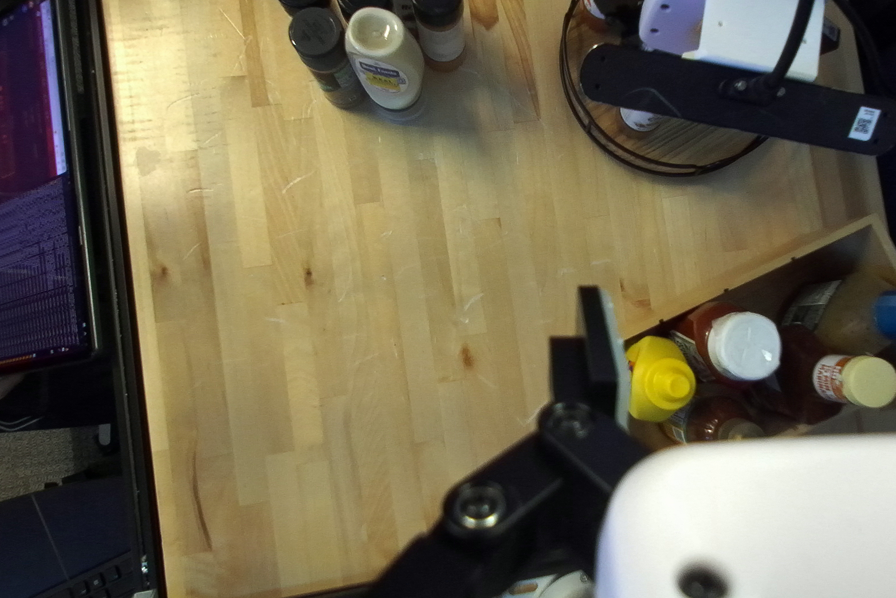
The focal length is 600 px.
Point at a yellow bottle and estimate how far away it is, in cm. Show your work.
Position in the image: (661, 381)
Endpoints: (659, 337), (663, 420)
Size in pixels = sqrt((663 - 659)**2 + (420 - 337)**2) = 83 px
Real size ~ 6.8 cm
Depth = focal length * real size / size in pixels = 600 * 6.8 / 83 = 49.2 cm
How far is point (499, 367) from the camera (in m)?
0.597
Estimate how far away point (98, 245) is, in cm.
56.4
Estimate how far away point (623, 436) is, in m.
0.109
